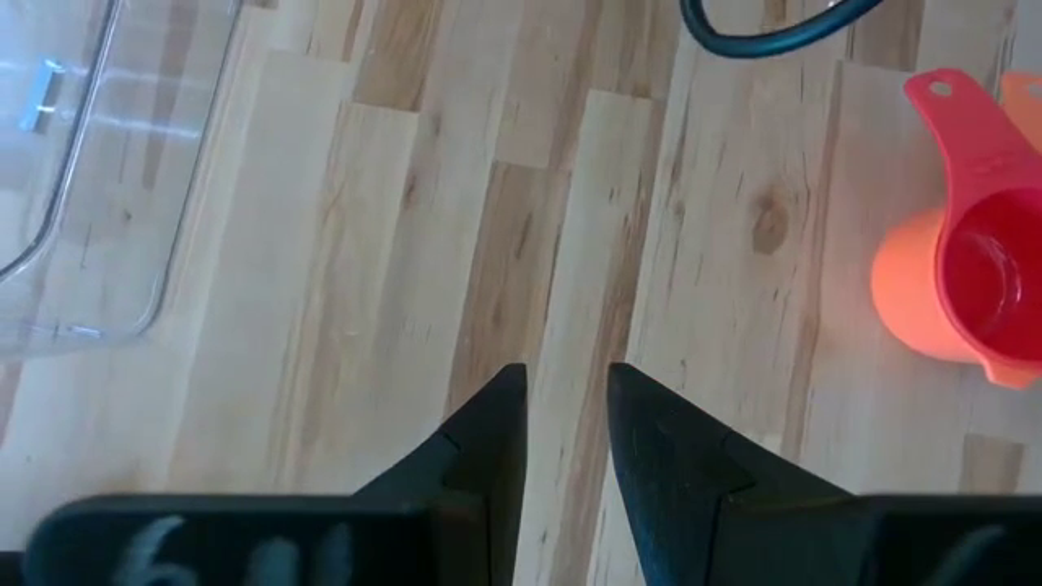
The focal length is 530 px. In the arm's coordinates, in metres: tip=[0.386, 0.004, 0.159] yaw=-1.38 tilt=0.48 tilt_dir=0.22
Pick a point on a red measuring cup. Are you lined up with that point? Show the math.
Red measuring cup: pixel (985, 246)
Going straight down, the gripper lands at: (550, 375)
Gap right in the picture ≈ 0.225 m
Gap up in the picture ≈ 0.064 m
Picture right, in the arm's axes = (cos(yaw), sin(yaw)) = (cos(-1.38), sin(-1.38)) = (0.190, -0.982)
Picture up, in the arm's axes = (-sin(yaw), cos(yaw)) = (0.982, 0.190)
Move = gap right · picture right + gap up · picture up = 0.225 · (0.190, -0.982) + 0.064 · (0.982, 0.190) = (0.106, -0.209) m
Target = tip + move = (0.386, 0.004) + (0.106, -0.209) = (0.492, -0.205) m
Distance to move = √(0.106² + (-0.209)²) = 0.234 m
Lined up (within 0.02 m)? 0.234 ≥ 0.02, so no
